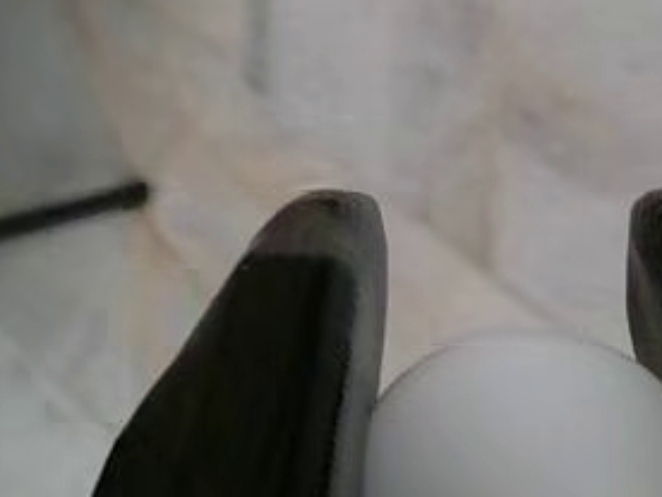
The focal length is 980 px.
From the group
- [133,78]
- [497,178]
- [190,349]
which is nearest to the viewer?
[190,349]

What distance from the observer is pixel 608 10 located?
2.034 feet

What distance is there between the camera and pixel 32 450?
0.912 m

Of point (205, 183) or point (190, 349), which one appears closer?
point (190, 349)

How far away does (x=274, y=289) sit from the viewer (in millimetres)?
74

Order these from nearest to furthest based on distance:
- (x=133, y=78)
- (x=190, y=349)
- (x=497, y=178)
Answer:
1. (x=190, y=349)
2. (x=497, y=178)
3. (x=133, y=78)

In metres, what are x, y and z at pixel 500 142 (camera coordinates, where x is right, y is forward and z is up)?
(0.118, 0.668, 0.074)

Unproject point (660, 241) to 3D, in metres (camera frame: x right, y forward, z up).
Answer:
(0.030, 0.085, 0.001)

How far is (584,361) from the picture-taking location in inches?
3.13

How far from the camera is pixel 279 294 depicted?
2.90 inches

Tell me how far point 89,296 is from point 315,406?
83.1 cm

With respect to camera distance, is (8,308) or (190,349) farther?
(8,308)

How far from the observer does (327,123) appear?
28.81 inches

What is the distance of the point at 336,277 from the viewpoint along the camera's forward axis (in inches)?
2.96

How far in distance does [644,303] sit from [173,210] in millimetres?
745

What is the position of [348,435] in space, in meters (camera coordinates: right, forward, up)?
(0.001, 0.069, -0.013)

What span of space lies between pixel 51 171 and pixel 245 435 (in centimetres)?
85.7

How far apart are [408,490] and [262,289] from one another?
19 millimetres

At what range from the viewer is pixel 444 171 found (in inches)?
27.16

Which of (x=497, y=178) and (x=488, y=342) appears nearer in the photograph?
(x=488, y=342)

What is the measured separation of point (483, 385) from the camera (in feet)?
0.260

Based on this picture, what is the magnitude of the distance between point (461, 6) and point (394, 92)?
0.080 metres

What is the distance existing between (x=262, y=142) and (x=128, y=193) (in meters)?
0.133
